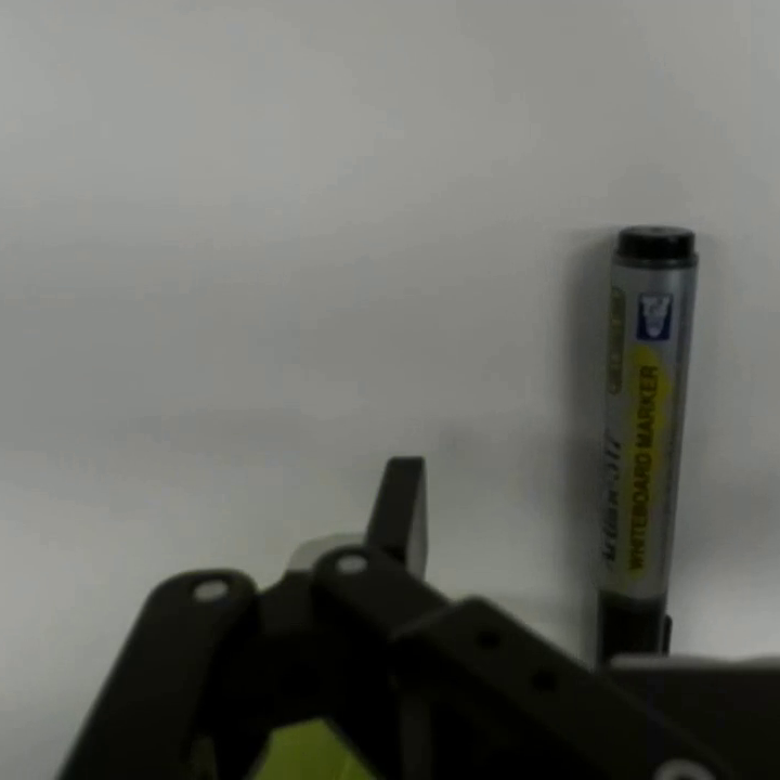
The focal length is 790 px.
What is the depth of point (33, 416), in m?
0.197
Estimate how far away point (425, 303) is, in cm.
18.9
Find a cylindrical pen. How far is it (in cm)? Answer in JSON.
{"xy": [648, 433], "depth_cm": 18.4}
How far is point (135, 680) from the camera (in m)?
0.091
